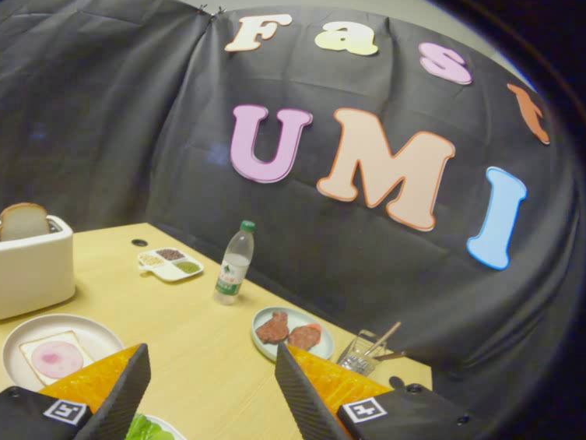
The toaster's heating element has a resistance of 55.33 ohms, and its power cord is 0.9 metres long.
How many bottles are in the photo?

There is one bottle.

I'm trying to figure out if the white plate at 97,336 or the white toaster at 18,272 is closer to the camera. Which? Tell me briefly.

Going with the white toaster.

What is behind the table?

Behind the table is a black cloth backdrop with large colourful letters on it.

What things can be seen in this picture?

There is a toaster, a bottle, plates of food, a divided dish, a glass holding utensils, large colourful letters on a black cloth, and parts of a gripper.

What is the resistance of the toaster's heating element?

The toaster's heating element has a resistance of 55.33 ohms.

